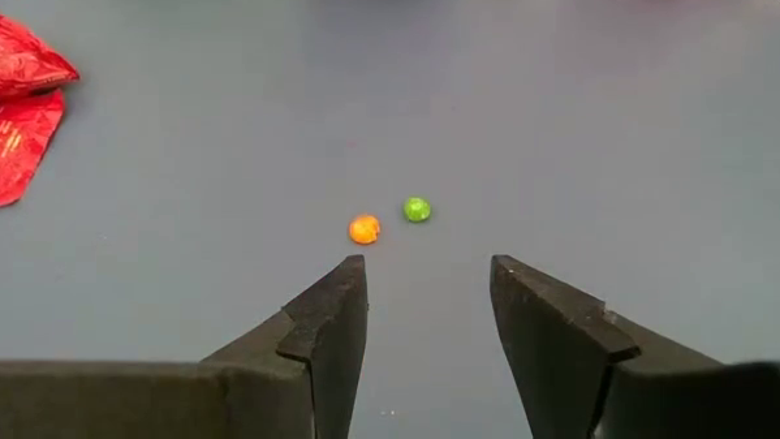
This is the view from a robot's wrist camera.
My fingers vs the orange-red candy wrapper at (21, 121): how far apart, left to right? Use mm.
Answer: 232 millimetres to the left
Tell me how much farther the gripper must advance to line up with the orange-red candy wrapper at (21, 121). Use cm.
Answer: 15.6 centimetres
